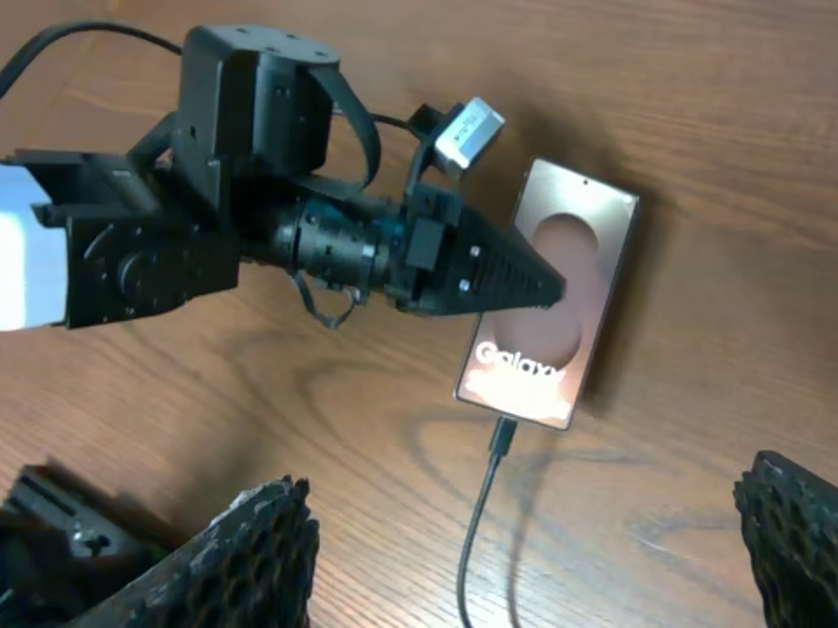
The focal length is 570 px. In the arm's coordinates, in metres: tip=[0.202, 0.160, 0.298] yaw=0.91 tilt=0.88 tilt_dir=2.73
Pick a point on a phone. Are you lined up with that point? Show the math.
Phone: at (528, 360)
Spot straight below the gripper: (642, 551)
Error right in the picture ~ -0.060 m
Error up in the picture ~ 0.116 m
Picture right, in the arm's axes = (cos(yaw), sin(yaw)) = (cos(0.91), sin(0.91)) = (0.614, 0.790)
Picture up, in the arm's axes = (-sin(yaw), cos(yaw)) = (-0.790, 0.614)
Move = error right * picture right + error up * picture up = -0.060 * (0.614, 0.790) + 0.116 * (-0.790, 0.614) = (-0.128, 0.024) m
Goal = tip + move = (0.202, 0.160) + (-0.128, 0.024) = (0.074, 0.184) m
Length of the move = sqrt((-0.128)**2 + 0.024**2) = 0.130 m
Lined up (within 0.02 m)? 0.130 >= 0.02, so no
